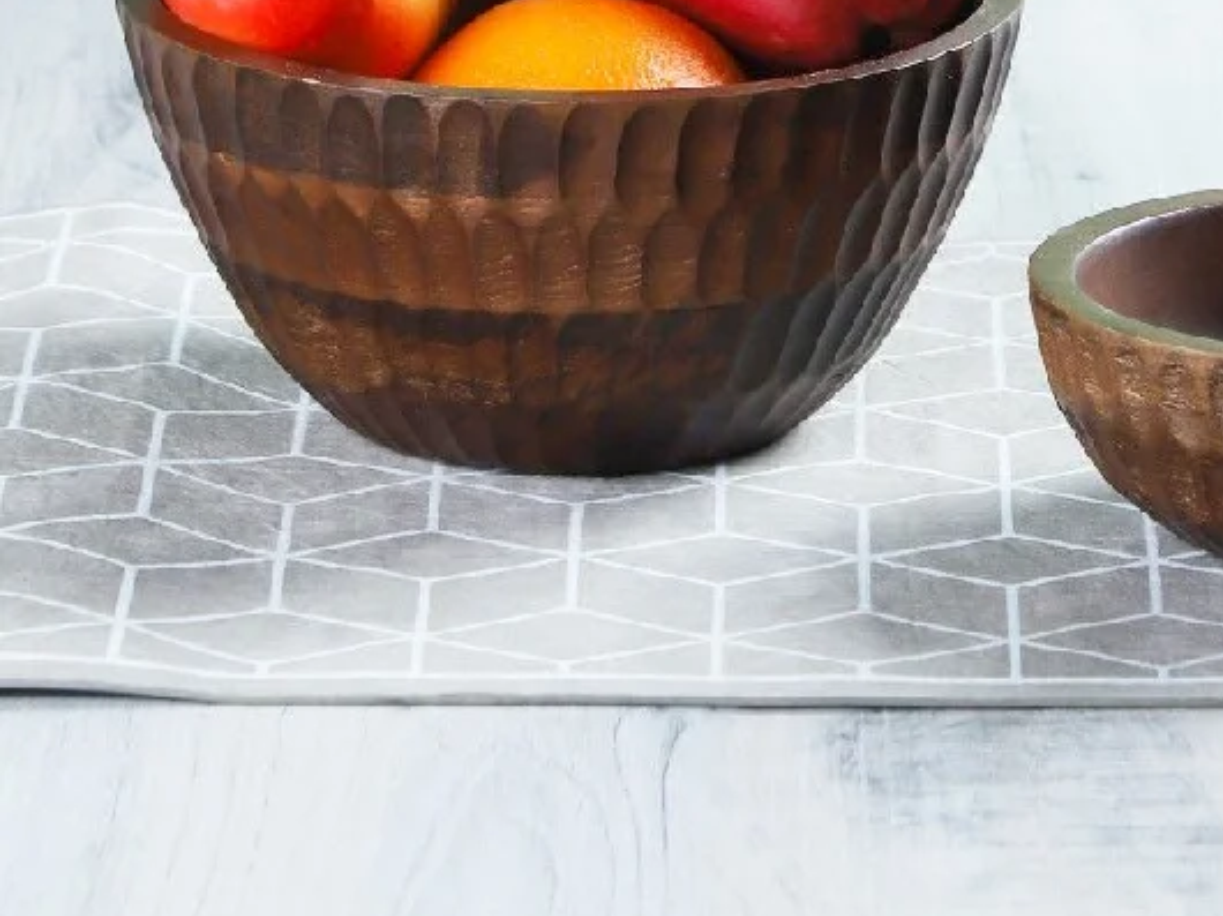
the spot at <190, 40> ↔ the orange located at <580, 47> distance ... 9.0 centimeters
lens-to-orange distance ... 115.2 centimeters
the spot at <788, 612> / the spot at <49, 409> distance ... 22.0 centimeters
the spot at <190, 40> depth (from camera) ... 115.2 centimeters
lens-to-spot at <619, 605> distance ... 113.2 centimeters
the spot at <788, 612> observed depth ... 112.8 centimeters
